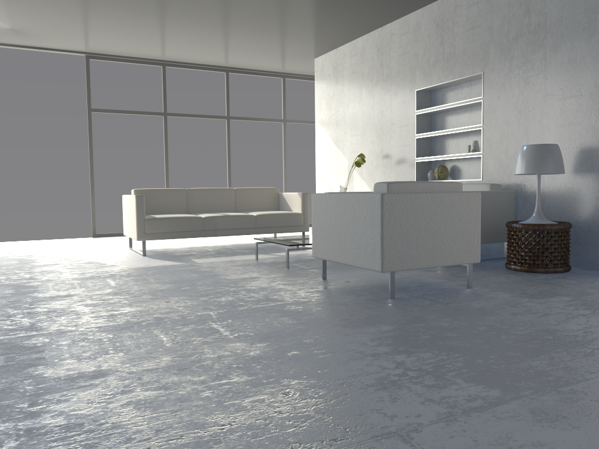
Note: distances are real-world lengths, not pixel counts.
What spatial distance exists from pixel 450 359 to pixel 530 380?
29 cm

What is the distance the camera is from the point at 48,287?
3408 millimetres

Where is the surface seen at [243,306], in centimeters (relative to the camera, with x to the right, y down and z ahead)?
(-30, 44, 276)

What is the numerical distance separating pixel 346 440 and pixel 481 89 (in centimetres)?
450

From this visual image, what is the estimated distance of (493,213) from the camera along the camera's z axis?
4.32 metres

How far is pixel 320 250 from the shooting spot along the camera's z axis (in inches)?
136

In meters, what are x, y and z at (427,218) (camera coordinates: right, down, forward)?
(0.74, -0.04, 2.97)

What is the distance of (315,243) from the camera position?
3.49 meters

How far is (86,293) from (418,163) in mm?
3716

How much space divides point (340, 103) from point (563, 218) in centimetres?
357

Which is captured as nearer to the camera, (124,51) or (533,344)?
(533,344)

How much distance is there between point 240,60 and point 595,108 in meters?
5.00

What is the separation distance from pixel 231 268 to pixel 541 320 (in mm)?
2401

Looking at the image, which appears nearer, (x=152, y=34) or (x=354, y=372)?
(x=354, y=372)

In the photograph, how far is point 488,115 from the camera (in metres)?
4.70

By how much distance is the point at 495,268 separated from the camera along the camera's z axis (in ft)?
13.1

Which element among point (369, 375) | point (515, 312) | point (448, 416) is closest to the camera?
point (448, 416)

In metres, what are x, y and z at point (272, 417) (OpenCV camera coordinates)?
(-0.07, 0.52, 1.40)

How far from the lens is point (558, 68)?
13.3ft

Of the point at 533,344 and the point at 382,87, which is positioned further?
the point at 382,87

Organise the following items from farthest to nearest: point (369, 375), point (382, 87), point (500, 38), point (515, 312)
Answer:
1. point (382, 87)
2. point (500, 38)
3. point (515, 312)
4. point (369, 375)

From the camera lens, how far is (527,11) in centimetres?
428

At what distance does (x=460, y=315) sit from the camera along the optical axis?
251cm
